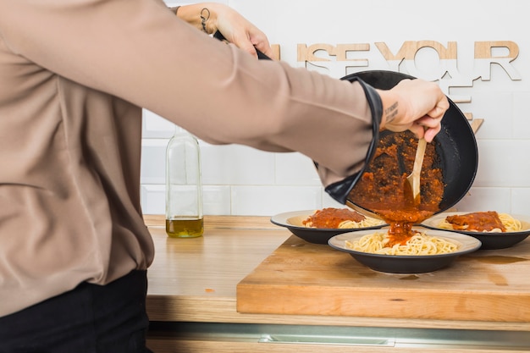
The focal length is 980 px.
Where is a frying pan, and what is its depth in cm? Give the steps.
Position in the image: (444, 143)
Endpoints: (375, 70), (472, 184)
Apparent size = sqrt((472 - 375)^2 + (184 - 70)^2) = 150 px
Actual size: about 28.6 cm
Distance = focal length * actual size / apparent size = 980 * 28.6 / 150 = 186.9 cm
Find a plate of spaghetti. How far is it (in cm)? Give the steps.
Position in the image: (407, 252)
Endpoints: (328, 242), (477, 249)
Apparent size = sqrt((477 - 328)^2 + (249 - 242)^2) = 149 px
Actual size: about 25.7 cm
Distance = focal length * actual size / apparent size = 980 * 25.7 / 149 = 169.0 cm
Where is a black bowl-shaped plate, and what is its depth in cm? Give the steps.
Position in the image: (407, 260)
Endpoints: (331, 246), (478, 248)
Apparent size = sqrt((478 - 331)^2 + (248 - 246)^2) = 147 px
Actual size: about 24.4 cm
Distance = focal length * actual size / apparent size = 980 * 24.4 / 147 = 162.7 cm
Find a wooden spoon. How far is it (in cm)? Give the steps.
Position in the image: (417, 170)
Endpoints: (414, 202), (421, 139)
Apparent size = sqrt((421 - 414)^2 + (202 - 139)^2) = 63 px
Actual size: about 11.0 cm
Distance = focal length * actual size / apparent size = 980 * 11.0 / 63 = 171.1 cm
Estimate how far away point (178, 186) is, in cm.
222.3
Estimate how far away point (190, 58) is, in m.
1.218
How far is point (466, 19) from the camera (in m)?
2.208
